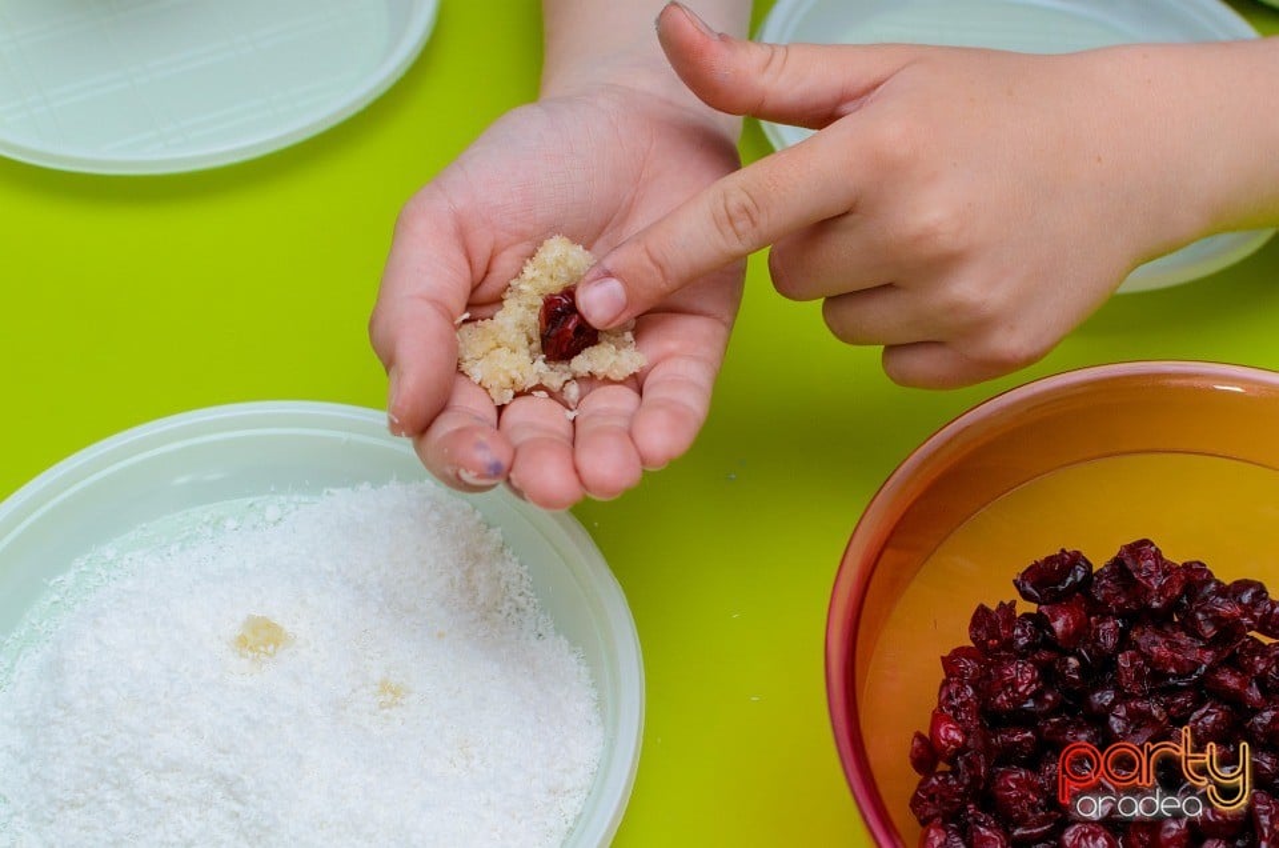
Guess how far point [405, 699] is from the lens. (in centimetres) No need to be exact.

38 centimetres.

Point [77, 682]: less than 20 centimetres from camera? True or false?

false

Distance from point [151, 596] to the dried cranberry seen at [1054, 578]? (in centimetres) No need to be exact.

They're about 19 centimetres apart.

